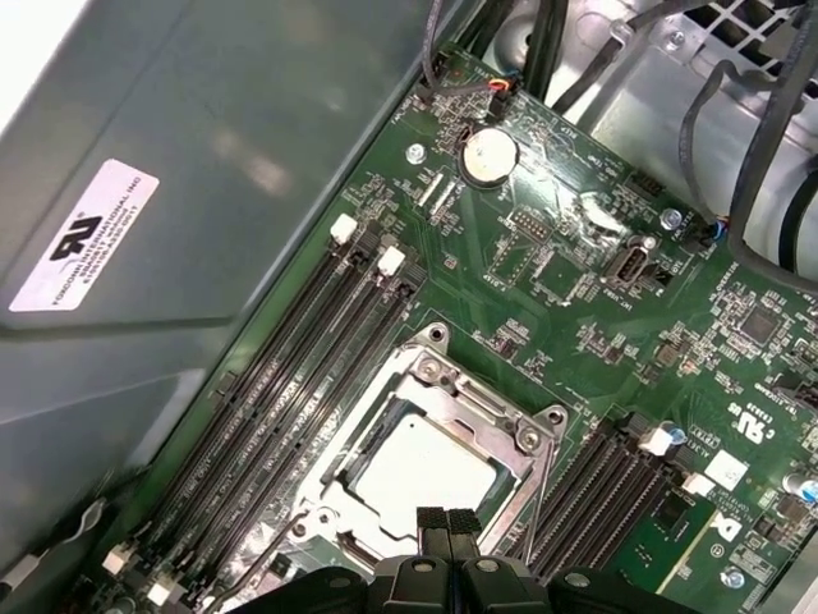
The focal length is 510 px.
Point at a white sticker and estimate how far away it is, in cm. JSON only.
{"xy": [90, 237], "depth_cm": 8.7}
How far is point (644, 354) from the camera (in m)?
0.194
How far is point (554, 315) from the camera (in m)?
0.195
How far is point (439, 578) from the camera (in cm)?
9.7
